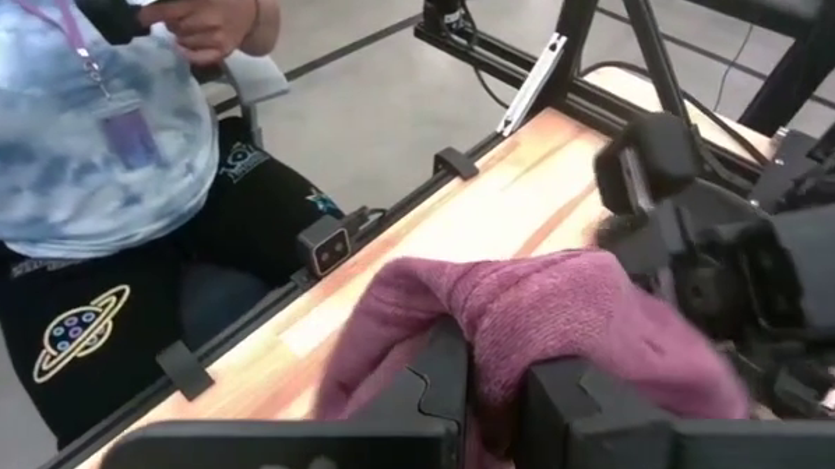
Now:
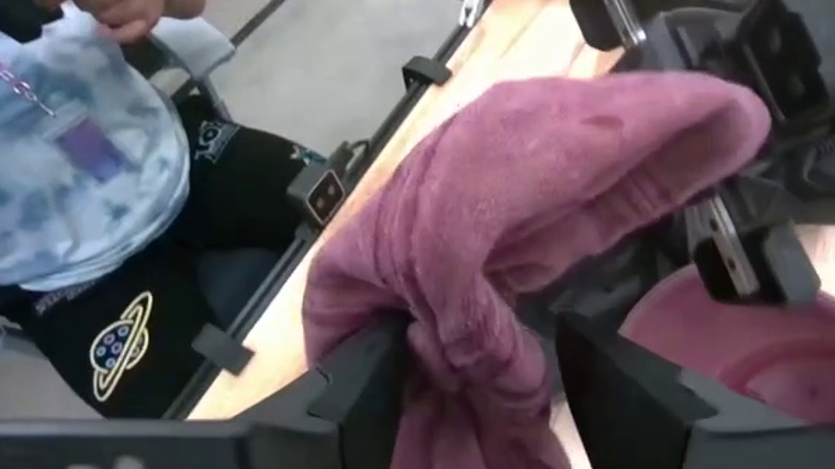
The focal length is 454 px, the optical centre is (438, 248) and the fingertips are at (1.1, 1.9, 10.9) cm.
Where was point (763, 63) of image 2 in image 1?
[753, 271]
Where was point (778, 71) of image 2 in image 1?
[765, 287]
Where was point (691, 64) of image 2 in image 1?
[690, 246]
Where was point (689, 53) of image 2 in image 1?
[688, 235]
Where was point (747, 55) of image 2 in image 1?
[741, 260]
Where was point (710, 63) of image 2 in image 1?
[706, 256]
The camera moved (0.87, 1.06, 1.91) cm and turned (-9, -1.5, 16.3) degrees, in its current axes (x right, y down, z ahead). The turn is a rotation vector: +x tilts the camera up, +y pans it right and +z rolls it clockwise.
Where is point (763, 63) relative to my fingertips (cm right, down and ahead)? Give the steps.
Same point in image 1: (753, 271)
Lens distortion: small
Without the rotation = (753, 271) rotated by (9, 1.5, -16.3) degrees = (761, 105)
Shift in y = 105 - 63 = 42 px
Pixels from centre = 105 - 248 = -143 px
Depth = (focal length × move down - pixels from centre × move ahead) / shift = (454 × 1.06 - (-143) × 1.91) / 42 = (481.24 - (-273.13)) / 42 = 754.37 / 42 = 18.0 cm
Right of the camera ≈ 13.1 cm
Down from the camera ≈ -7.4 cm
Offset = (right, down, depth) - fingertips = (13.1, -7.4, 18.0) - (1.1, 1.9, 10.9) = (12.0, -9.3, 7.1) cm
Would closing now pinch that exact spot? no
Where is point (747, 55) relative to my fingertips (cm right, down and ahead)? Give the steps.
Same point in image 1: (741, 260)
Lens distortion: too large to triangulate
Depth ≈ 18.4 cm
Right of the camera ≈ 12.7 cm
Down from the camera ≈ -7.9 cm
Offset = (right, down, depth) - fingertips = (12.7, -7.9, 18.4) - (1.1, 1.9, 10.9) = (11.6, -9.8, 7.5) cm
Would closing now pinch that exact spot? no
